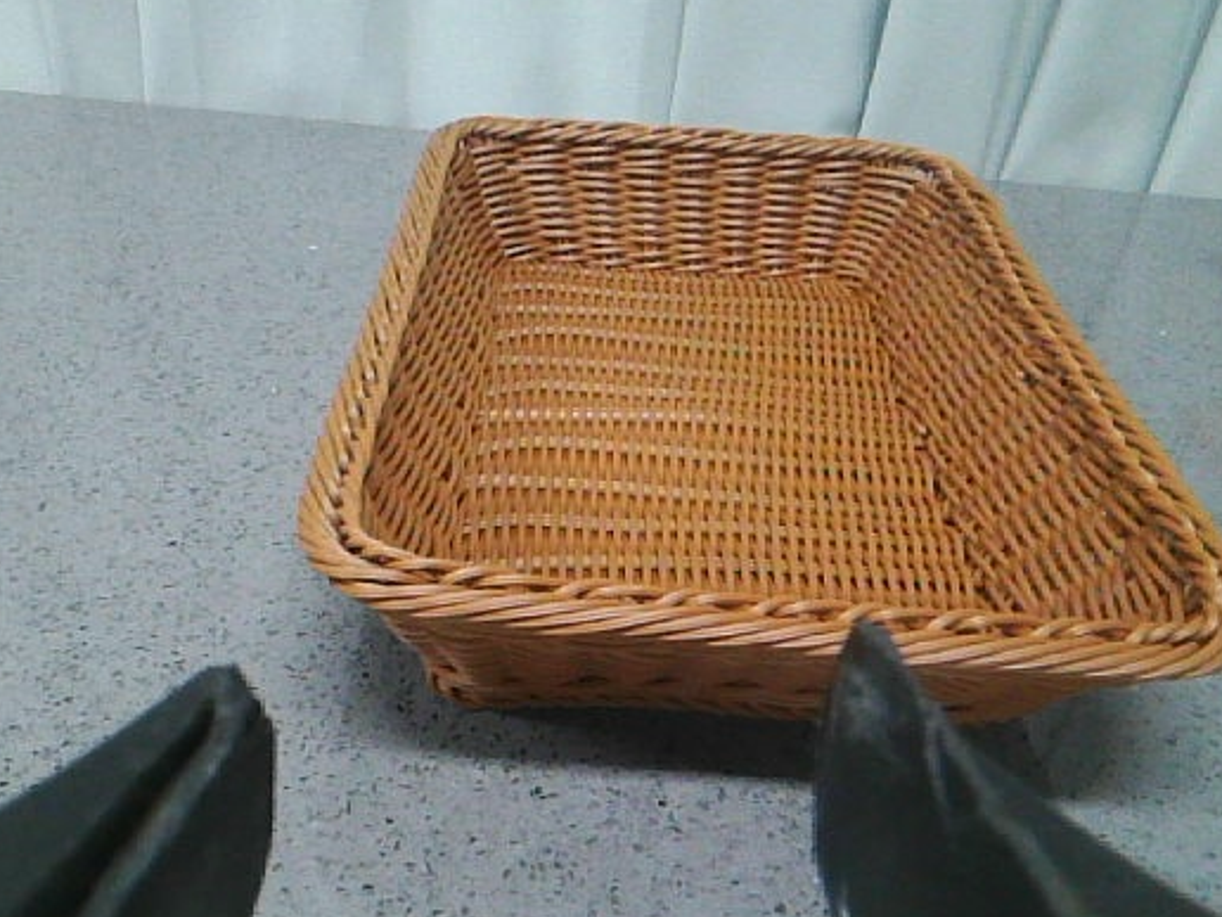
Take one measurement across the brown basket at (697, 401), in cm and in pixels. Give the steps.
Physical size ≈ 24.3 cm
Edges: (331, 407), (1150, 433)
Size in the image = √((1150 - 331)² + (433 - 407)²) = 819 px
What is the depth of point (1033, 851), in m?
0.08
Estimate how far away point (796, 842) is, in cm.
30.0
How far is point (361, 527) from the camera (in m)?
0.28
